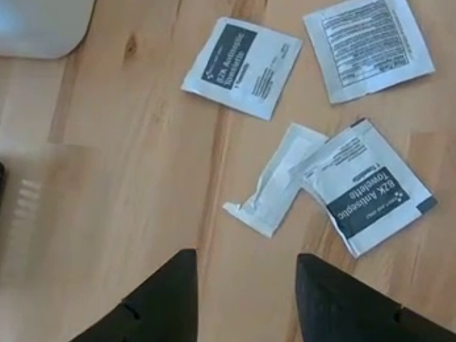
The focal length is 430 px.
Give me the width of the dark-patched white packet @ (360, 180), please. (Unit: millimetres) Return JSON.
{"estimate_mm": 44}
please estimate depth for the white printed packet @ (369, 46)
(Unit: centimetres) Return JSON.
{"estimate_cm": 22.1}
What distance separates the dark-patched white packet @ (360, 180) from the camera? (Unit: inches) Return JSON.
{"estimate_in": 8.4}
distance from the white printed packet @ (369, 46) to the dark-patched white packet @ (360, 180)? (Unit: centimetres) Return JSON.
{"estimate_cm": 7.1}
